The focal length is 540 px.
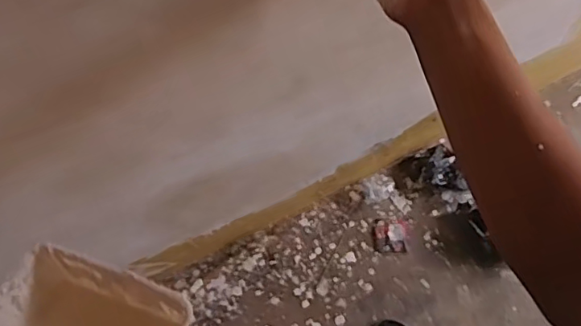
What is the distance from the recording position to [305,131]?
99.1cm

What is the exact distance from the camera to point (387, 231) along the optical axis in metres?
1.460

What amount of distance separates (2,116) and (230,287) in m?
0.889

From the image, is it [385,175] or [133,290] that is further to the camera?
[385,175]

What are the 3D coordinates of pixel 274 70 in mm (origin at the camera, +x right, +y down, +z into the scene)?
(-23, -134, 776)

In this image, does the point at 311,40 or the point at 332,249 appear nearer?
the point at 311,40

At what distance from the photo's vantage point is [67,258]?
48.6cm

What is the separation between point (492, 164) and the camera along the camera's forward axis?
41.6 centimetres

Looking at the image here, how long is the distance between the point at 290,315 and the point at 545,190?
3.560 feet

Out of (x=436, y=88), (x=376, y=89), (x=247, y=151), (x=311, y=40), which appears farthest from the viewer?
(x=247, y=151)

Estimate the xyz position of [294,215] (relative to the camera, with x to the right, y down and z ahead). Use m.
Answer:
(0.010, 0.144, 1.469)

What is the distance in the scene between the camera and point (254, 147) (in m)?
0.997

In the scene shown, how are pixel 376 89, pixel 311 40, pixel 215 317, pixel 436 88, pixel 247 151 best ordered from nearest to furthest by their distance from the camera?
pixel 436 88 < pixel 311 40 < pixel 376 89 < pixel 247 151 < pixel 215 317

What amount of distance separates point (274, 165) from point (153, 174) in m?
0.303

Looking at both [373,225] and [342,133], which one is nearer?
[342,133]

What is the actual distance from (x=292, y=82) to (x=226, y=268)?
75.3 centimetres

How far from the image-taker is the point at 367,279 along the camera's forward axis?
1420 mm

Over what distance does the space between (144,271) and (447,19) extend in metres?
1.038

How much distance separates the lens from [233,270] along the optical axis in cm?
142.9

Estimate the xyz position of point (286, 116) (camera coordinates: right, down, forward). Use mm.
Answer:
(-7, -80, 912)

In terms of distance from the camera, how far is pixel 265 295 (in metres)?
1.410

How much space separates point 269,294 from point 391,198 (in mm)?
421

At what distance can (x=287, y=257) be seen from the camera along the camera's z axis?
144.5cm
